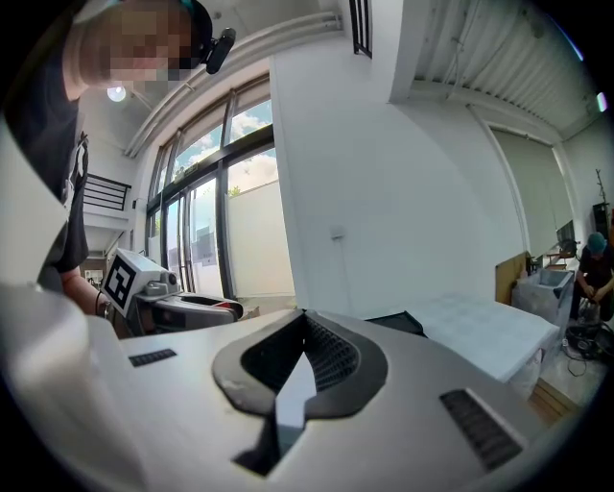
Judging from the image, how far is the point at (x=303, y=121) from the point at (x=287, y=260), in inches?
My estimate is 54.5 inches.
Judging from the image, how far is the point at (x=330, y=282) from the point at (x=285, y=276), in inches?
My estimate is 23.0 inches.
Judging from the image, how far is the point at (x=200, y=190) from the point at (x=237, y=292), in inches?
My estimate is 63.2 inches.
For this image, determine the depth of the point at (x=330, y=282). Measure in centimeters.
Its depth is about 100.8 centimeters.
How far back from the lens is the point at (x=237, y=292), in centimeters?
158.8 centimeters.
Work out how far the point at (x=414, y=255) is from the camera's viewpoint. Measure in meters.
About 0.870 meters.
